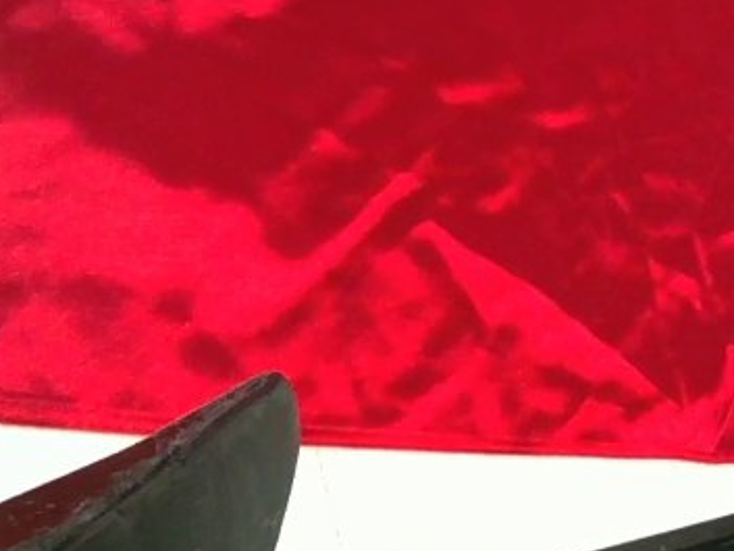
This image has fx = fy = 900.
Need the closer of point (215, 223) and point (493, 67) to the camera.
point (215, 223)

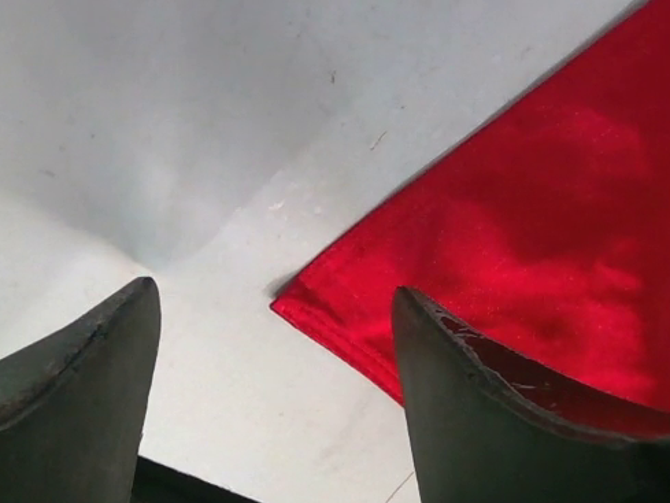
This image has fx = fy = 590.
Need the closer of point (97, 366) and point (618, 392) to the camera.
point (97, 366)

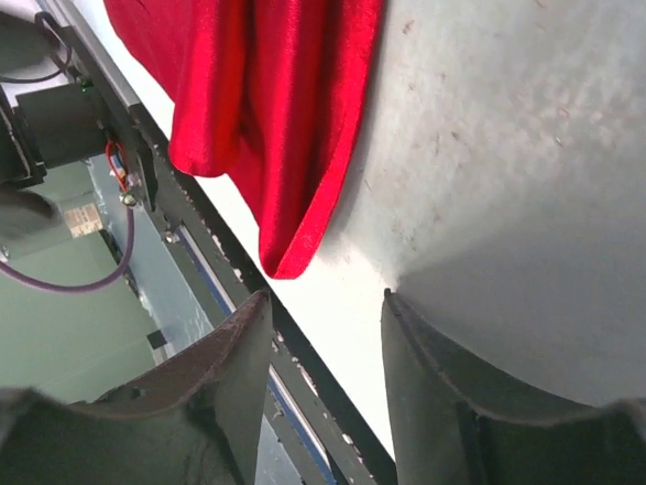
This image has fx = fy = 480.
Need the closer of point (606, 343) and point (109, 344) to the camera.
point (606, 343)

